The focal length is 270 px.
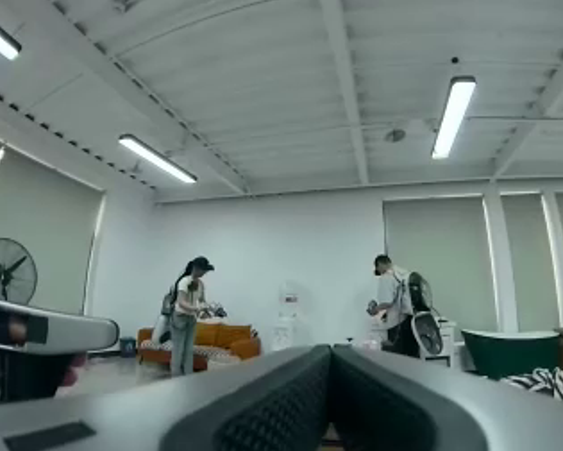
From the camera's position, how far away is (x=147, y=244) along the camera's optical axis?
4.869m

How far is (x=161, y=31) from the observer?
1.685 meters

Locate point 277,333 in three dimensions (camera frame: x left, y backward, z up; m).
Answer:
(0.072, -3.326, -1.371)

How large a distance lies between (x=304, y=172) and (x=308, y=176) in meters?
0.105

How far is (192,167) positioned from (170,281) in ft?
6.503

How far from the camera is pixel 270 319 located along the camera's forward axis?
3823 millimetres

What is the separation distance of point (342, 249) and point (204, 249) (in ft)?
7.431

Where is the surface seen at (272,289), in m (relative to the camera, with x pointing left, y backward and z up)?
(0.143, -3.932, -0.928)

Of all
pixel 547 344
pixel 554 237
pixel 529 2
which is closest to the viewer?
pixel 529 2

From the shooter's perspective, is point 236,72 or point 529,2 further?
point 236,72

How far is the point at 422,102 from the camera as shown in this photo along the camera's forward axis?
2.157 metres

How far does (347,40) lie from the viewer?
164.8 centimetres

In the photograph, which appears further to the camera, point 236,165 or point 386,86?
point 236,165

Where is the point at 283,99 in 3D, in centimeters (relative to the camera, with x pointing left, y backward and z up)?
(1.1, -238.3, 117.4)

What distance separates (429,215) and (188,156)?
339.5cm

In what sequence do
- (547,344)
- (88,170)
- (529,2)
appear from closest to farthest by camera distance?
(529,2)
(547,344)
(88,170)

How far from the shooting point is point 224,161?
371.0 centimetres

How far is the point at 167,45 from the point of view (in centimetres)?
182.1

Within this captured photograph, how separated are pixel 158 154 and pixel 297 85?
1750mm

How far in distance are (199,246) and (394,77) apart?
3.829 metres

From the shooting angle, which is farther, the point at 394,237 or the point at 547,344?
the point at 394,237

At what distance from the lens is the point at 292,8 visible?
1462 millimetres

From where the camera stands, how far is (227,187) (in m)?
4.460
